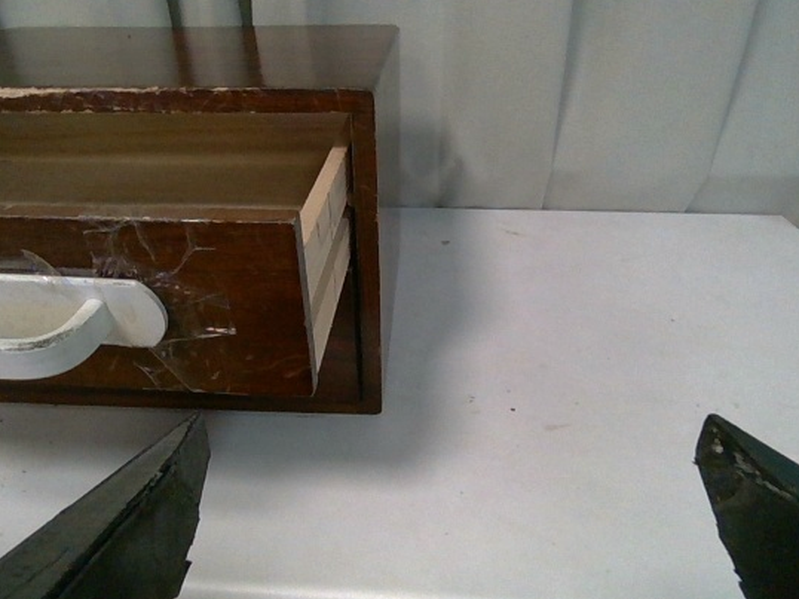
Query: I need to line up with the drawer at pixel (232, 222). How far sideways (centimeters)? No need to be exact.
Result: Left: 6 centimeters
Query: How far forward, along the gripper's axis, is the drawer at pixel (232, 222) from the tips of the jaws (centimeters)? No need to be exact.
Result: 11 centimeters
